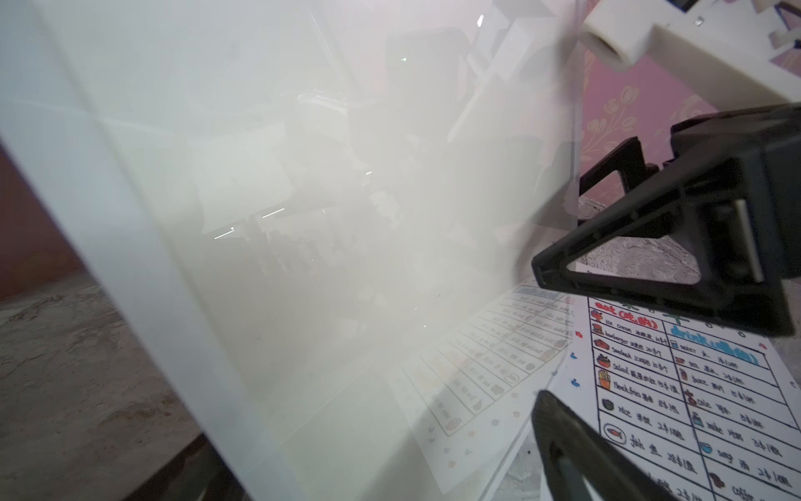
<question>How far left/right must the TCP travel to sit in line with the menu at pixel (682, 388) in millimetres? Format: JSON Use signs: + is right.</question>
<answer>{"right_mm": 252}</answer>
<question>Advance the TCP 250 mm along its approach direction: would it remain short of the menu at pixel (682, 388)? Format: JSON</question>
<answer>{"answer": false}</answer>
